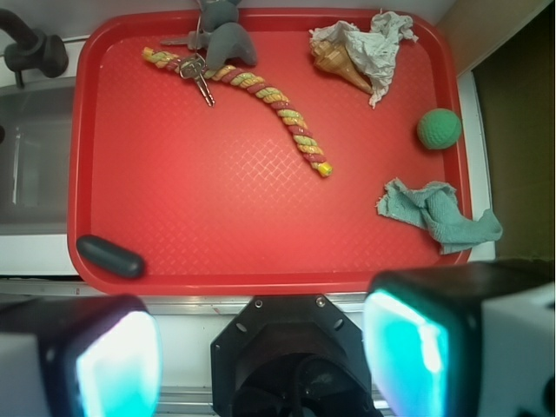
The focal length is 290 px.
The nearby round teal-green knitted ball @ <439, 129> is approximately 4 cm in width.
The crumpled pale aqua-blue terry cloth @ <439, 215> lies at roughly 28 cm from the camera.
